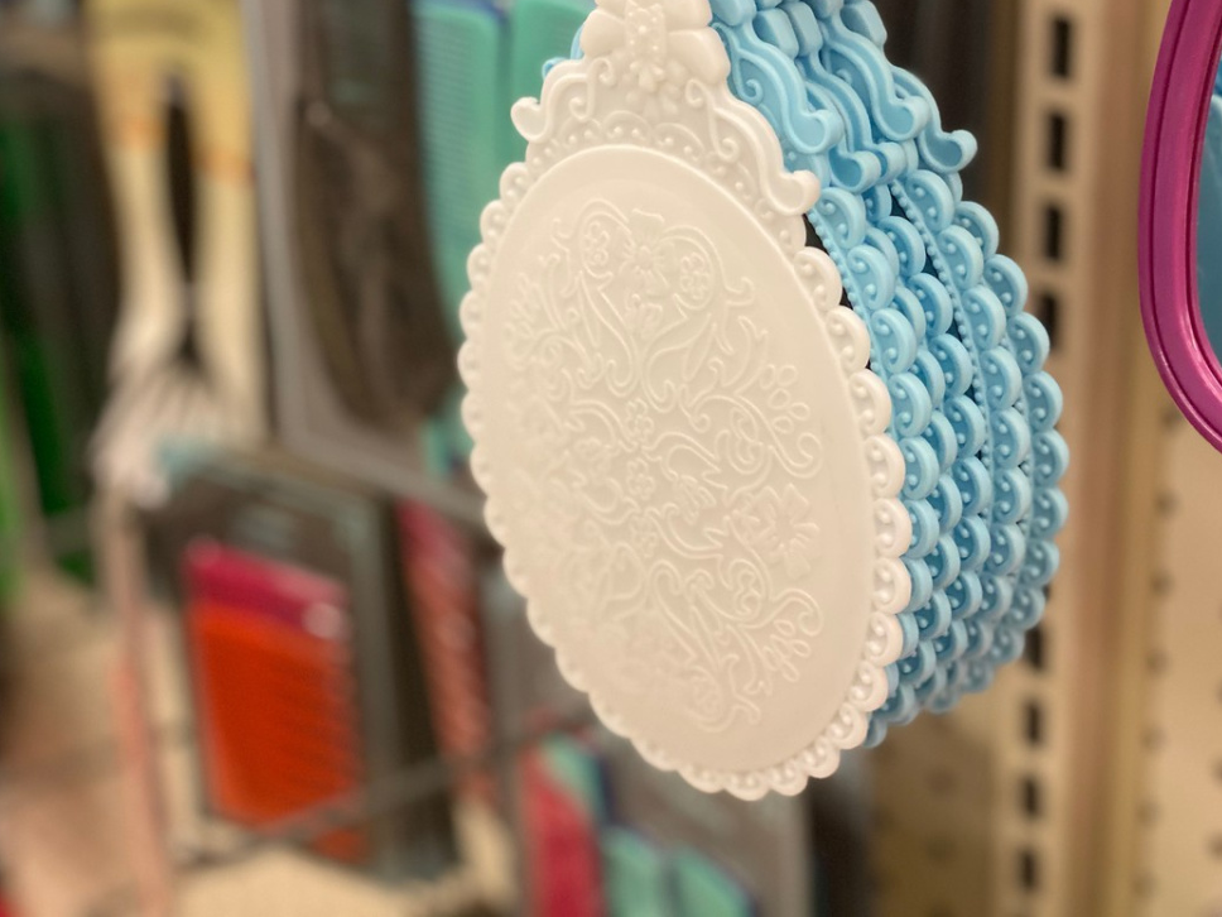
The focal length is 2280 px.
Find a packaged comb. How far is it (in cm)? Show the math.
Pixel: (303, 658)
Opposite edges: (221, 452), (388, 879)
Span in the image = sqrt((388 - 221)**2 + (879 - 452)**2) = 458 px
True span ~ 17.7 cm
Depth = focal length * true span / span in the image = 2280 * 17.7 / 458 = 88.1 cm
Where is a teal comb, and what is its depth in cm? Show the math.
Pixel: (458, 128)
Opposite edges: (455, 334), (458, 0)
Span in the image = sqrt((458 - 455)**2 + (334 - 0)**2) = 334 px
True span ~ 9.3 cm
Depth = focal length * true span / span in the image = 2280 * 9.3 / 334 = 63.5 cm
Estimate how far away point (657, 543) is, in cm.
47.9
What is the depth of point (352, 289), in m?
0.687
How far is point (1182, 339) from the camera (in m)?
0.472
